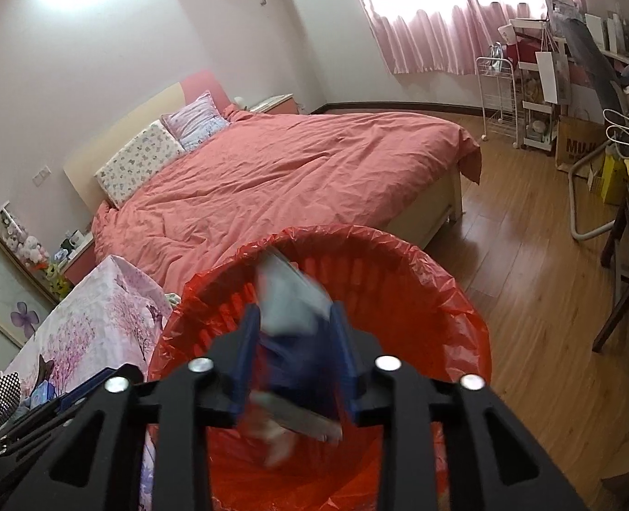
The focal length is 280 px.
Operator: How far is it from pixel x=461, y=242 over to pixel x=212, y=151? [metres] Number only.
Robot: 1.46
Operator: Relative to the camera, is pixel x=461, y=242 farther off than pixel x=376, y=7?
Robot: no
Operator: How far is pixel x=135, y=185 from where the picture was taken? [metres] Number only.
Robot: 1.65
